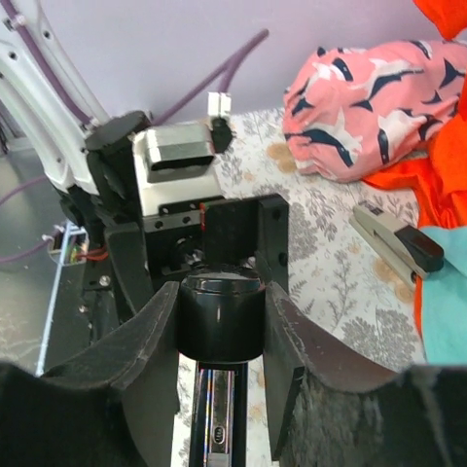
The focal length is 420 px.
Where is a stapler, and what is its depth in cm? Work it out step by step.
Pixel: (400, 242)
Edges: (360, 202), (430, 272)
Span in pixels = √((430 − 360)² + (272 − 202)²) = 99 px
True span ≈ 13.3 cm
Depth = focal length × true span / span in pixels = 420 × 13.3 / 99 = 56.4 cm
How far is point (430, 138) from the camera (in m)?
0.63
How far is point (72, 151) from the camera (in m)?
0.39
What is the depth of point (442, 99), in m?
0.65
